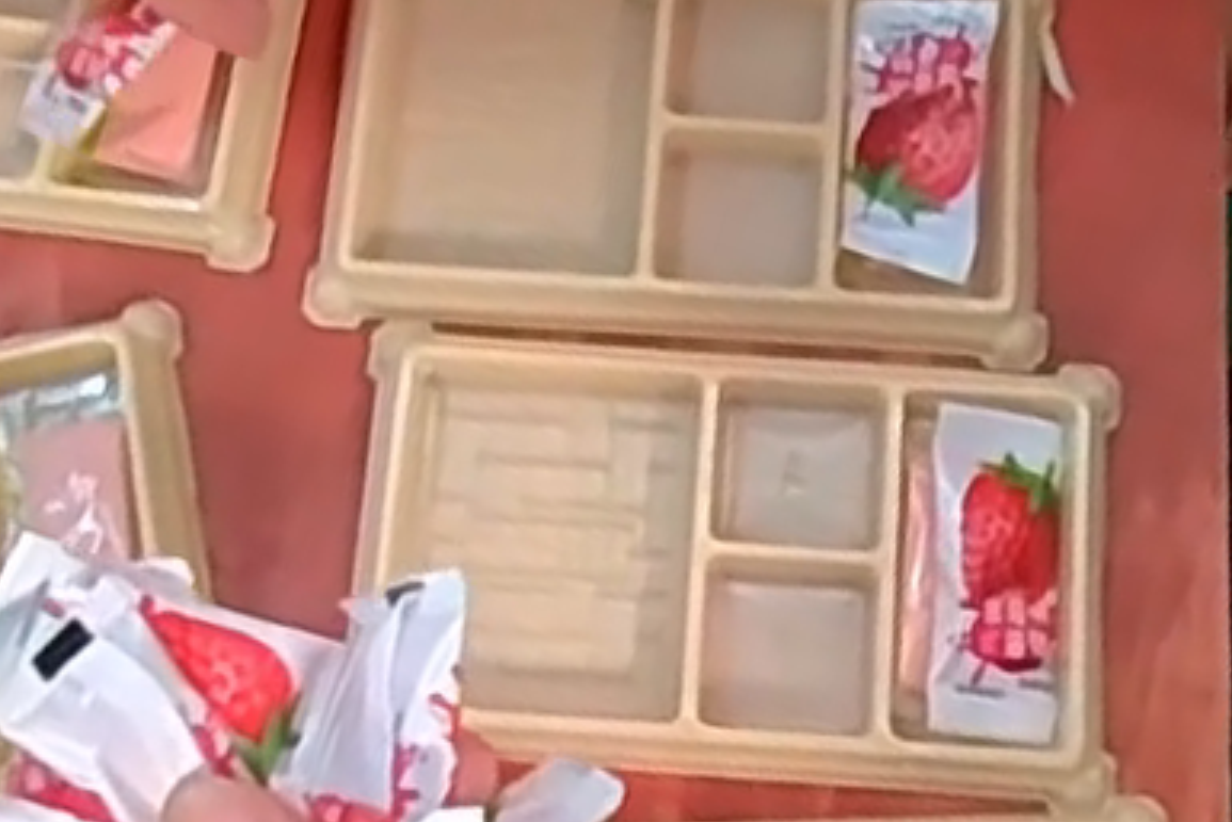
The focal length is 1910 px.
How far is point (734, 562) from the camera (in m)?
0.342
